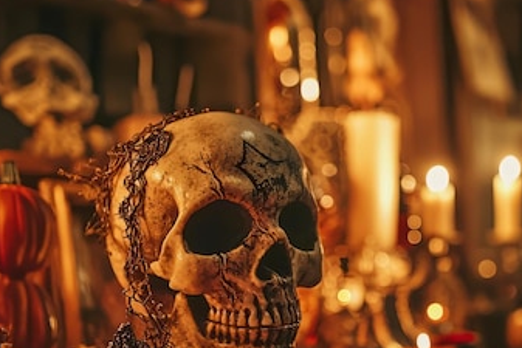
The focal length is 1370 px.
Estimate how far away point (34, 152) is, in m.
1.298
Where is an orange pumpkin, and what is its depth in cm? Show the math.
Pixel: (13, 226)
Edges: (5, 163), (19, 277)
Apparent size = √((19 − 5)² + (277 − 163)²) = 115 px
Actual size ≈ 9.3 cm
Depth = focal length × actual size ÷ apparent size = 1370 × 9.3 ÷ 115 = 110.8 cm
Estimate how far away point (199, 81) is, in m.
1.522
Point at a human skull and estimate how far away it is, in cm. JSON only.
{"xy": [225, 245], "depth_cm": 110.7}
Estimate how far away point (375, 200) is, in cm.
146.9
